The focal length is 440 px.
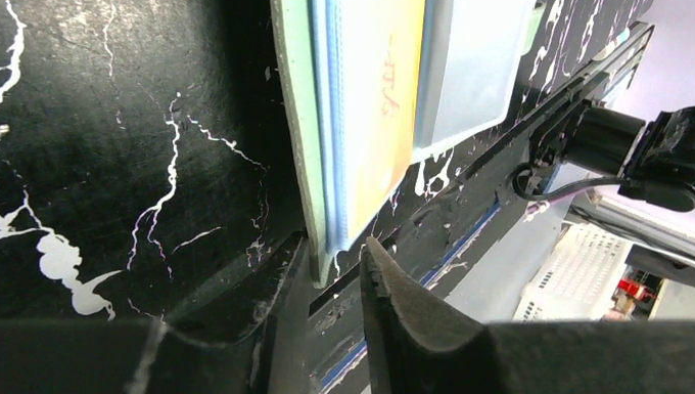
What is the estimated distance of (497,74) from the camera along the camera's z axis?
198 mm

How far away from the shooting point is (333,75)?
0.378ft

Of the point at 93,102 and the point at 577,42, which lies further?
the point at 577,42

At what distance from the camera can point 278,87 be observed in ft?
0.429

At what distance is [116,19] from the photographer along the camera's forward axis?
8.8cm

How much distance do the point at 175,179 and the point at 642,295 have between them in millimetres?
3616

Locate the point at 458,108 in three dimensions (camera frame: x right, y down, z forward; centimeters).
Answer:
(4.9, -3.9, 19.4)

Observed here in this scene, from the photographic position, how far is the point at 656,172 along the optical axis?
0.392 meters

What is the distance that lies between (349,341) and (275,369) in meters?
0.181

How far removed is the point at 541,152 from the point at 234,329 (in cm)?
39.1

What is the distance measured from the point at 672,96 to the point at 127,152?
74.8 cm

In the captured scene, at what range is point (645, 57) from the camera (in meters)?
0.627

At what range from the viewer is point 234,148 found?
0.128 meters

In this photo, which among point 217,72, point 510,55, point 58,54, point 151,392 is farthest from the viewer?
point 510,55

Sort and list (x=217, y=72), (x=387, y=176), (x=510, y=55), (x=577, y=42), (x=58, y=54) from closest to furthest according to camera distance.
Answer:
(x=58, y=54) < (x=217, y=72) < (x=387, y=176) < (x=510, y=55) < (x=577, y=42)

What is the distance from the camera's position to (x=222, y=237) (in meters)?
0.140

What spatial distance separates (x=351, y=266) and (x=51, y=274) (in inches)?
5.46

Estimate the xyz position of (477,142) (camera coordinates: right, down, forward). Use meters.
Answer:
(0.083, -0.035, 0.282)

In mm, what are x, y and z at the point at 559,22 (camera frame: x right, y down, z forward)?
(149, -123, 308)

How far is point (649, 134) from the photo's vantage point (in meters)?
0.411

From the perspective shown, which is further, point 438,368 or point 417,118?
point 417,118

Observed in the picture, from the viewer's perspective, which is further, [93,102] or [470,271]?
[470,271]

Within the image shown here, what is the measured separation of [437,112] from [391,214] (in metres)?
0.065
